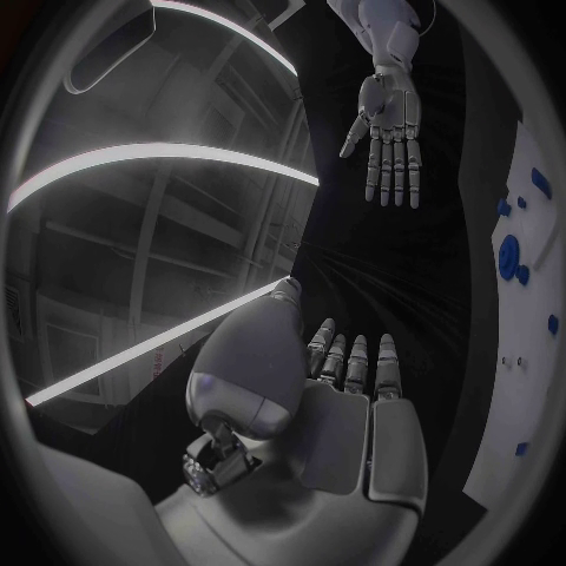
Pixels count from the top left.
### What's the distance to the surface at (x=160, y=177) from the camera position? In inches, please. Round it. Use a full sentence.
Seen from the camera, the surface at (x=160, y=177) lies at a depth of 53 inches.

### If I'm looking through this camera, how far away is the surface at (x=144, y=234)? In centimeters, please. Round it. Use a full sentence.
In camera coordinates, the surface at (x=144, y=234) has a depth of 137 centimeters.

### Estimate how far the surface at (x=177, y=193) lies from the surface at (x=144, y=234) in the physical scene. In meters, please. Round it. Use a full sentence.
A string stretched from the surface at (x=144, y=234) to the surface at (x=177, y=193) would measure 0.66 meters.

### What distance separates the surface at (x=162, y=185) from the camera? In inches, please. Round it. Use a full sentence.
In camera coordinates, the surface at (x=162, y=185) has a depth of 55 inches.

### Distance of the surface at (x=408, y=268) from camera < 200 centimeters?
yes

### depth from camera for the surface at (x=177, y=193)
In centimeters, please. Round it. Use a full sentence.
The range from the camera to the surface at (x=177, y=193) is 175 centimeters.

